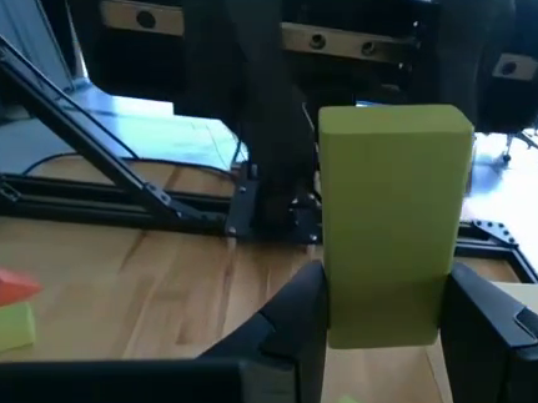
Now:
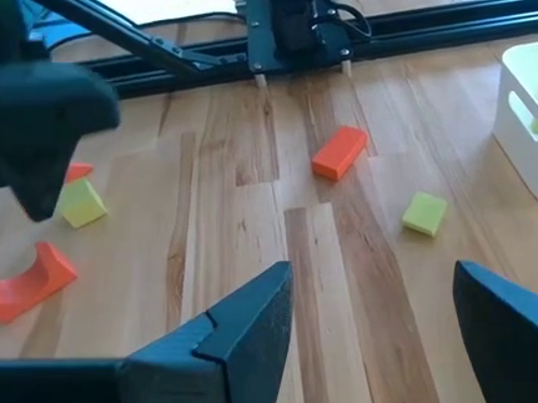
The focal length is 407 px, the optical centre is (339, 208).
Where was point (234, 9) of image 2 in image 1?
[228, 168]
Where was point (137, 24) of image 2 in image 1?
[138, 157]
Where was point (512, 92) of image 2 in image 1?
hidden
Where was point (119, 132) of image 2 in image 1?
[82, 258]
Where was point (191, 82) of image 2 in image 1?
[167, 227]
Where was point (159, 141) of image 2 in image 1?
[117, 277]
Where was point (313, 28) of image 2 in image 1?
[290, 210]
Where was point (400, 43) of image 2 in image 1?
hidden
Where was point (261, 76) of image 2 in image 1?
[233, 239]
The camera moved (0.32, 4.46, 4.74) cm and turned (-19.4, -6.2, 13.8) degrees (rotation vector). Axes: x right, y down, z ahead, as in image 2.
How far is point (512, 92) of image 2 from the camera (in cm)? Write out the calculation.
Same point in image 1: hidden, so can't triangulate
Depth by eye ≈ 36.2 cm
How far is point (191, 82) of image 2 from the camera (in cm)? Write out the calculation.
Same point in image 1: (167, 227)
Lens distortion: small
Corrected for the turn = (167, 227) rotated by (19.4, 6.2, -13.8) degrees = (206, 125)
Shift in y = 125 - 82 = 43 px
Pixels from centre = 125 - 208 = -83 px
Depth = (focal length · move down - pixels from centre · move ahead) / shift = (407 · 4.46 - (-83) · 4.74) / 43 = (1815.22 - (-393.42)) / 43 = 2208.64 / 43 = 51.4 cm
